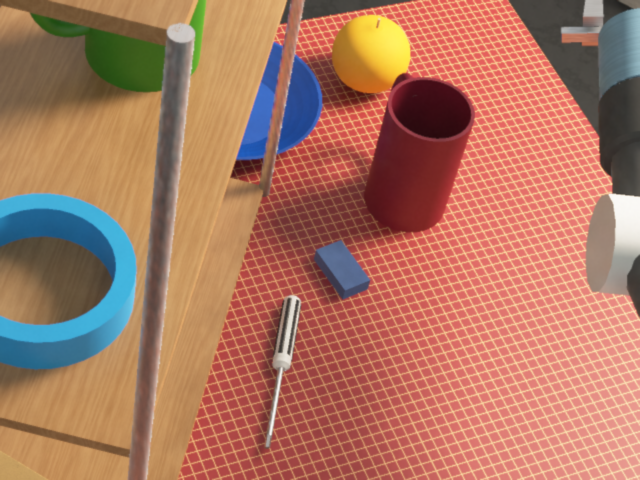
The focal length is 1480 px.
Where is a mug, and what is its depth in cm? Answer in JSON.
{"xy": [413, 160], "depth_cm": 116.5}
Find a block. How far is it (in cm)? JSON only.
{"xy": [341, 269], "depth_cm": 118.1}
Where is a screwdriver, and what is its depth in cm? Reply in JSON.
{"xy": [283, 352], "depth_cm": 112.1}
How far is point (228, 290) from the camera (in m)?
1.157
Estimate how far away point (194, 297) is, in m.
1.148
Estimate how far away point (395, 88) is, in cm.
117.5
